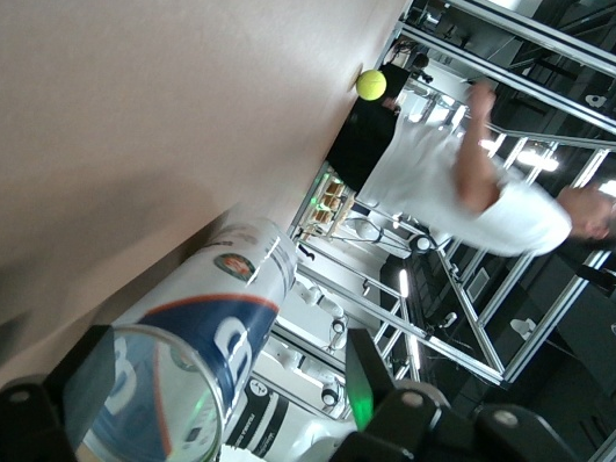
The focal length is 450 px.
The can near (187, 354) is at a depth of 17.5 centimeters.
Aligning the TCP with the can near (187, 354) requires a shift to the left.
